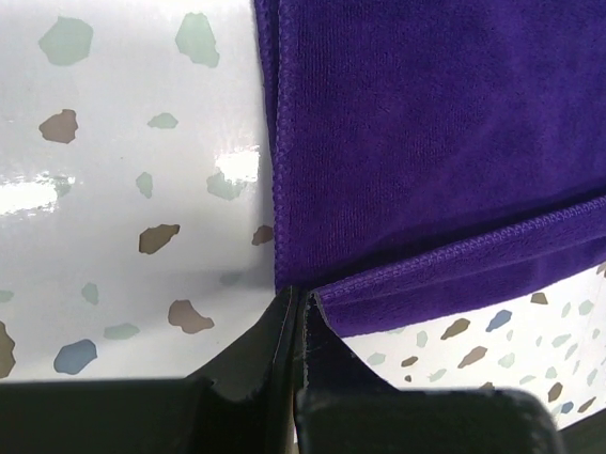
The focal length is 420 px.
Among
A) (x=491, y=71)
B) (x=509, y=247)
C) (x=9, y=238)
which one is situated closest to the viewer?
(x=9, y=238)

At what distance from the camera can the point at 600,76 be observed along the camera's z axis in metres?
0.169

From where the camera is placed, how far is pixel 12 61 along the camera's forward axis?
0.113 meters

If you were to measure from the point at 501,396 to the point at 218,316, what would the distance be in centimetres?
14.5

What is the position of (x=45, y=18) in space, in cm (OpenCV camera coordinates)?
(-6.8, -5.5, 11.2)

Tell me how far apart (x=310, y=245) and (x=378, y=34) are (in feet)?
0.250

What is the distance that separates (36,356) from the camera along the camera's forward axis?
0.147 m

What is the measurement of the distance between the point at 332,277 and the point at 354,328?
2.9 centimetres

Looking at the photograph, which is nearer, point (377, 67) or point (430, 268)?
point (377, 67)

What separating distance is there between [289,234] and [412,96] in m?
0.066

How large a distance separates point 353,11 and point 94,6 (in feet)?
0.249

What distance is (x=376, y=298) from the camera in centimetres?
16.9

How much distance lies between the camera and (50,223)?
13.2 cm

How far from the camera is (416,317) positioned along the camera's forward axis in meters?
0.183

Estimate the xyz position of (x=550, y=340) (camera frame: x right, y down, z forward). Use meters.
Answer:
(0.163, 0.075, 0.265)

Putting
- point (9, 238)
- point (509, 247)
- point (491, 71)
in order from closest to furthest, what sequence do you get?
point (9, 238) → point (491, 71) → point (509, 247)

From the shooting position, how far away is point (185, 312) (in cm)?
16.1

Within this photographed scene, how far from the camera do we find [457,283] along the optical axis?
18.1 cm

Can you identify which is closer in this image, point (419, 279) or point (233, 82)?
point (233, 82)

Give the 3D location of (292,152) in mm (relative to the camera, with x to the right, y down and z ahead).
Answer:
(-4, -25, 142)

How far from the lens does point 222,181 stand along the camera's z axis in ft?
0.480

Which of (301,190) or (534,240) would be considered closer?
(301,190)

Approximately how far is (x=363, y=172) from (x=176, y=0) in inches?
3.17
